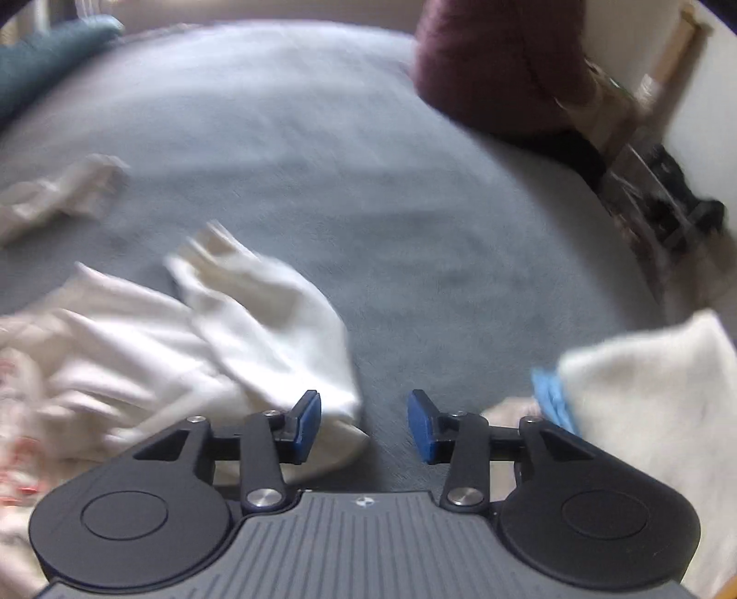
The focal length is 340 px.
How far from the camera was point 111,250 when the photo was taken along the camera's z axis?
30.0cm

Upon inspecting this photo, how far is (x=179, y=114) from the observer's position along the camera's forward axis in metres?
0.43

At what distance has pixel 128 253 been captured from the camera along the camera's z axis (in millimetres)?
301

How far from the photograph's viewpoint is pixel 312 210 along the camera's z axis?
361 mm

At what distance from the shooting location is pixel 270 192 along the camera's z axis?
0.37 metres

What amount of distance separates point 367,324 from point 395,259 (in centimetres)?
8.2

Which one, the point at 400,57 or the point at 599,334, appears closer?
the point at 599,334

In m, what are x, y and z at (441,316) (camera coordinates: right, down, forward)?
(0.072, -0.005, 0.322)

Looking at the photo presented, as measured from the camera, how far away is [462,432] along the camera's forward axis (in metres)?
0.09

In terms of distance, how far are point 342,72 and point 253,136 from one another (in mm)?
318

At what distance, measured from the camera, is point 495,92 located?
467mm

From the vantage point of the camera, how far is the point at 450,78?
0.48m

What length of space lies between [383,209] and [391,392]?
210 mm

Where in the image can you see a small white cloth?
(60, 194)

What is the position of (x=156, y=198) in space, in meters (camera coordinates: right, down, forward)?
(-0.251, -0.148, 0.340)

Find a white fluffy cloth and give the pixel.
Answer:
(645,406)

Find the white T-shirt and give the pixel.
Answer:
(161, 349)

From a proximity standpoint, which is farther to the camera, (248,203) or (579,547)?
(248,203)

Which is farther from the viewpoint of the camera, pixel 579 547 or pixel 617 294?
pixel 617 294

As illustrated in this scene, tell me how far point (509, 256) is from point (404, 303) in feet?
0.52
